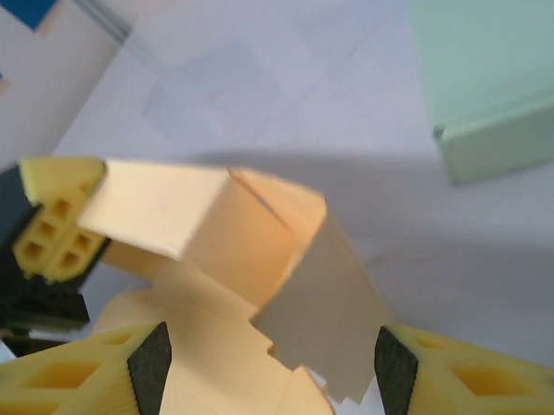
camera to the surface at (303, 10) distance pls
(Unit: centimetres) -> 37.6
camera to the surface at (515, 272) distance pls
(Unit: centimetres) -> 15.7
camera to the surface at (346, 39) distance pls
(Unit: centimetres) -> 30.9
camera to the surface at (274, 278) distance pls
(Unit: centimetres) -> 15.0
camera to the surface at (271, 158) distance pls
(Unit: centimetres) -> 29.0
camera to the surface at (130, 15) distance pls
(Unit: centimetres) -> 77.5
